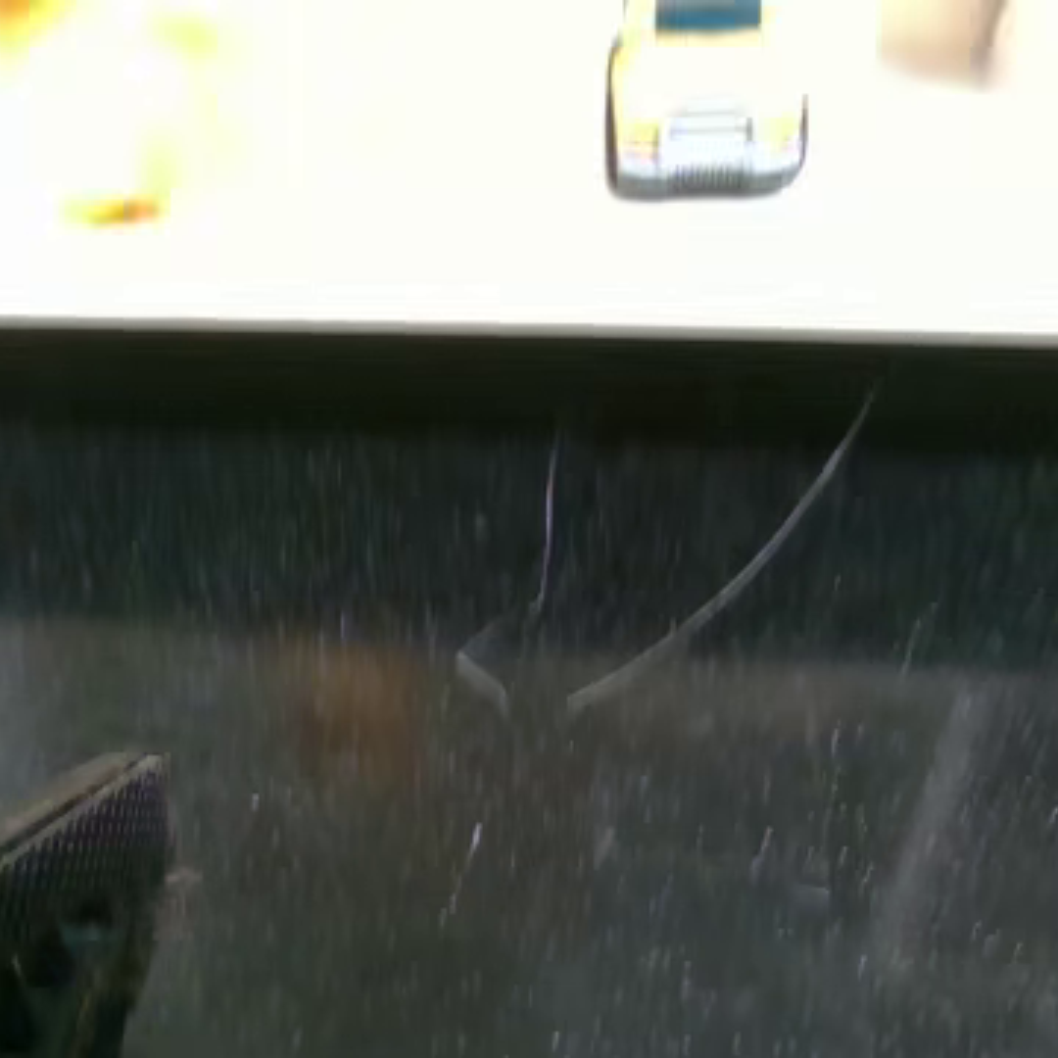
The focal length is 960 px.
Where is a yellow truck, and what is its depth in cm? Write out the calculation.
Position in the image: (706, 101)
Edge pixels: (609, 98), (806, 98)
Size in the image = 806 - 609 = 197 px
Physical size ≈ 5.9 cm
Depth = focal length × physical size / size in the image = 960 × 5.9 / 197 = 28.8 cm
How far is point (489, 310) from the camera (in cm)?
27.4
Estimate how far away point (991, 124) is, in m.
0.33
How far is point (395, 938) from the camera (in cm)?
23.6
